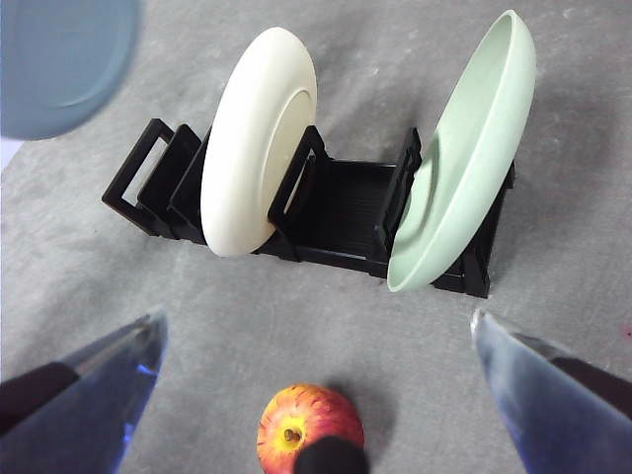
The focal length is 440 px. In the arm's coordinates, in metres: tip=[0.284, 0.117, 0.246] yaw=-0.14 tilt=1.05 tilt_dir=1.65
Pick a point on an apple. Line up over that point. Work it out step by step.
Apple: pixel (309, 426)
Going straight down, the gripper lands at: (437, 462)
Gap right in the image ≈ -0.073 m
Gap up in the image ≈ 0.015 m
Image right, in the arm's axes = (cos(yaw), sin(yaw)) = (cos(-0.14), sin(-0.14)) = (0.990, -0.140)
Image up, in the arm's axes = (-sin(yaw), cos(yaw)) = (0.140, 0.990)
Move = gap right * image right + gap up * image up = -0.073 * (0.990, -0.140) + 0.015 * (0.140, 0.990) = (-0.070, 0.025) m
Target = tip + move = (0.284, 0.117) + (-0.070, 0.025) = (0.214, 0.142) m
Length of the move = sqrt((-0.070)^2 + 0.025^2) = 0.074 m
Already lined up (within 0.02 m)? 0.074 >= 0.02, so no
